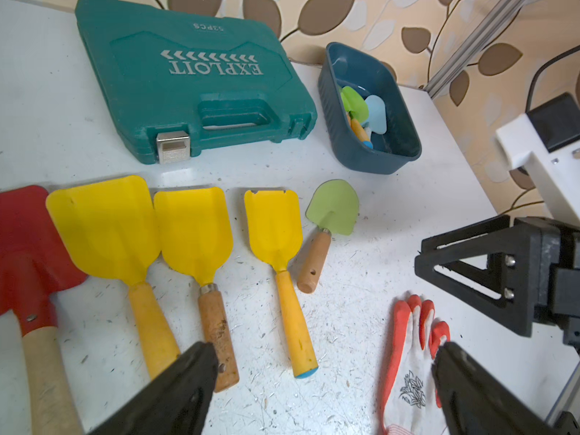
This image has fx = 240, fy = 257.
After a 8 cm push forward along its pointing axis, is the end effector still shy of the yellow shovel at pixel x=190, y=212? Write 1 for yes and 0 for no.
1

how far left or right do the fingers have to go to be in line with the yellow shovel at pixel x=190, y=212
(in cm) Tell me briefly.
From here, 15 cm to the left.

